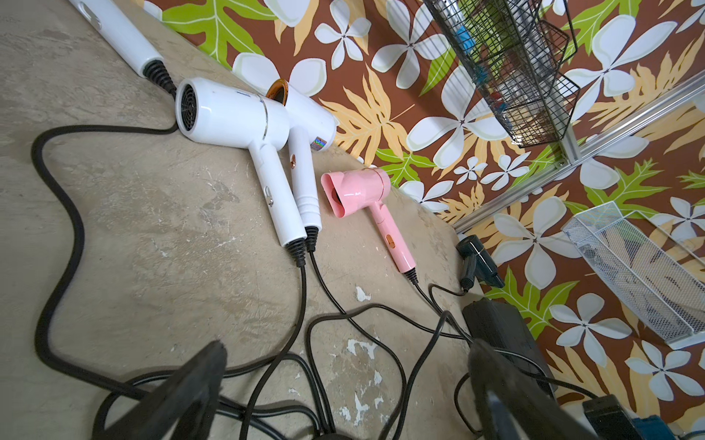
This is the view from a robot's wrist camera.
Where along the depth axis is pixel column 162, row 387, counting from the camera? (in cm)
roughly 6.9 cm
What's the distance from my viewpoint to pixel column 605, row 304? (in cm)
roughly 59.9 cm
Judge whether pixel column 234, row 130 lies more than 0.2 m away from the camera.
yes
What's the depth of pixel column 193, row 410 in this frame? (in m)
roughly 0.080 m
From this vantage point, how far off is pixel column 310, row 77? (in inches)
roughly 19.3 in
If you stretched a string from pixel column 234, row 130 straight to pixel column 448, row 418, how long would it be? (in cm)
roughly 46.4 cm
